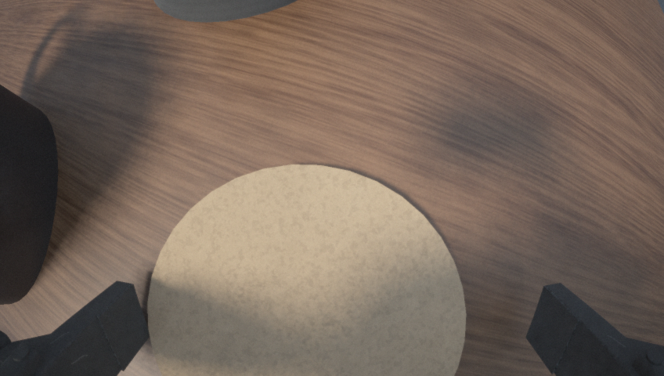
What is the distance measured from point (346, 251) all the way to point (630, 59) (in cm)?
19.1

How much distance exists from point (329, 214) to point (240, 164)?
29 mm

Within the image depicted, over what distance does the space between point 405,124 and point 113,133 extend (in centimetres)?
9.8

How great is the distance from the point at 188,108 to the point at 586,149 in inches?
5.72

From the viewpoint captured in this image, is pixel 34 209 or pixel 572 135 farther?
pixel 572 135

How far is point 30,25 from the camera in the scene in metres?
0.10

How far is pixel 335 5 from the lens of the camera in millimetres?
99

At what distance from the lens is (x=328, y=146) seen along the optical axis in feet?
0.29

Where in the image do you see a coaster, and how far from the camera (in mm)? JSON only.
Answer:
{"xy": [305, 282], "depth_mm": 75}

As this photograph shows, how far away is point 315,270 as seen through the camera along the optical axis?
0.08m

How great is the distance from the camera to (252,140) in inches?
3.43

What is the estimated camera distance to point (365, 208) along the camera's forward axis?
0.08 m

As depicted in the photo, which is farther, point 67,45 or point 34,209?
point 67,45

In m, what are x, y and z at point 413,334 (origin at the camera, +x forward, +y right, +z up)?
(0.073, 0.022, -0.039)

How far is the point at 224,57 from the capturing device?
0.09 metres

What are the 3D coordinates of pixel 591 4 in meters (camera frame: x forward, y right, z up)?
(0.112, 0.154, 0.109)

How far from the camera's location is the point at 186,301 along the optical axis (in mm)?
73
